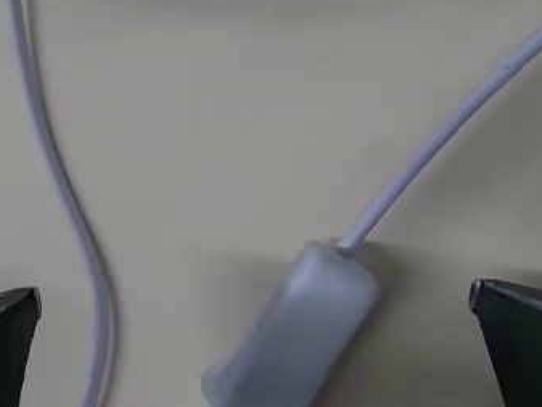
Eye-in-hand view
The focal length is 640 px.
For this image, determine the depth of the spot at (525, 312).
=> Roughly 9.0 cm.
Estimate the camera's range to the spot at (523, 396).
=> Roughly 8.9 cm.
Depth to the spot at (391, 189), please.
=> Roughly 12.4 cm.
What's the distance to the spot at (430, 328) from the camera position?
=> Roughly 11.9 cm.
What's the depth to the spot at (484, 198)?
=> Roughly 12.0 cm.
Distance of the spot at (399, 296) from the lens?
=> Roughly 12.3 cm.
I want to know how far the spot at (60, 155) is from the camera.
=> Roughly 18.2 cm.
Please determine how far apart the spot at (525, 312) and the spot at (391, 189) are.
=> Roughly 4.0 cm.
